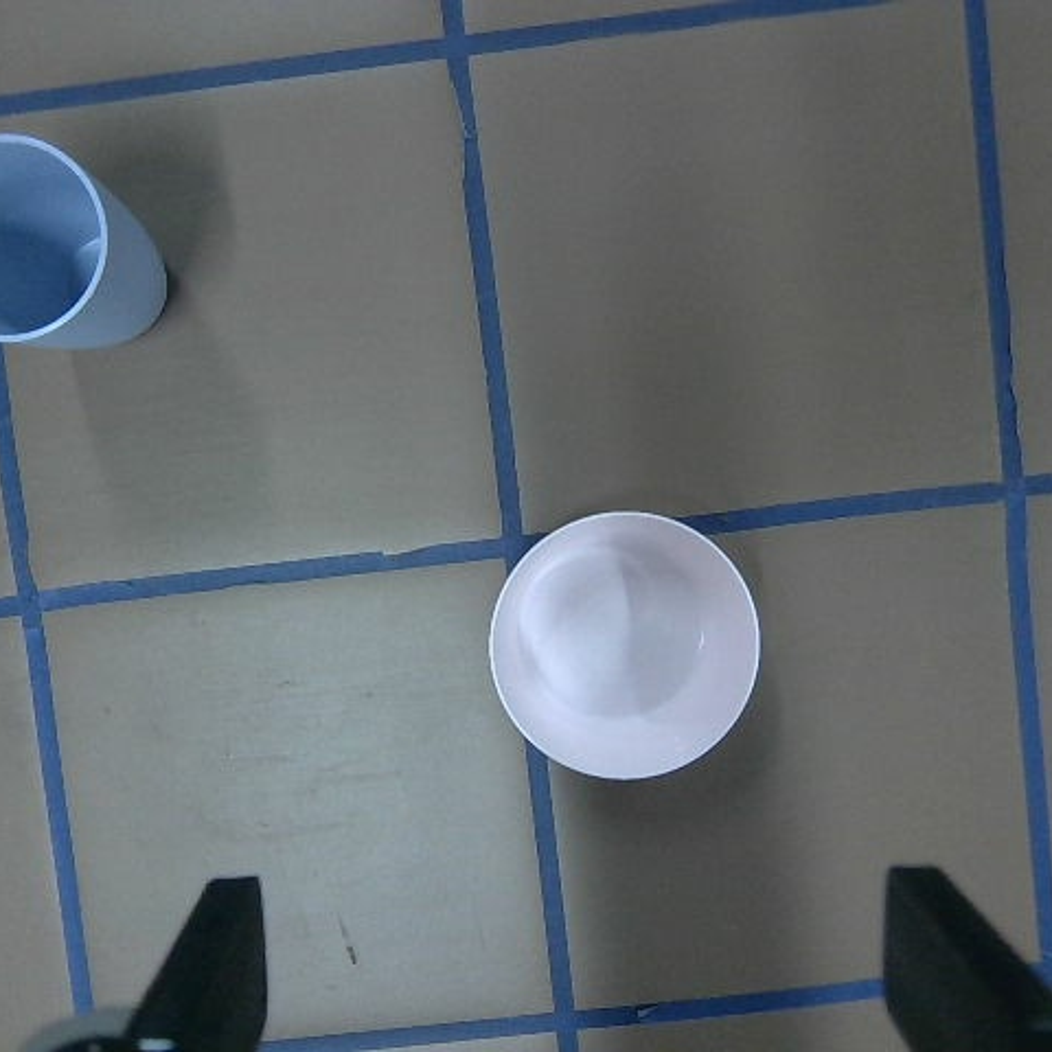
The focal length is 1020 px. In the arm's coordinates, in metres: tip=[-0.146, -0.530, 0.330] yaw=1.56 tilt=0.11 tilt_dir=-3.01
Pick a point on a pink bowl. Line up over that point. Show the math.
Pink bowl: pixel (625, 643)
Where the gripper would land: (530, 643)
Offset right in the picture ≈ 0.046 m
Offset up in the picture ≈ -0.001 m
Picture right, in the arm's axes = (cos(yaw), sin(yaw)) = (cos(1.56), sin(1.56)) = (0.011, 1.000)
Picture up, in the arm's axes = (-sin(yaw), cos(yaw)) = (-1.000, 0.011)
Move = offset right * picture right + offset up * picture up = 0.046 * (0.011, 1.000) + (-0.001) * (-1.000, 0.011) = (0.002, 0.046) m
Goal = tip + move = (-0.146, -0.530) + (0.002, 0.046) = (-0.144, -0.484) m
Length of the move = sqrt(0.002^2 + 0.046^2) = 0.046 m
Lined up before moving (within 0.02 m)? 0.046 >= 0.02, so no
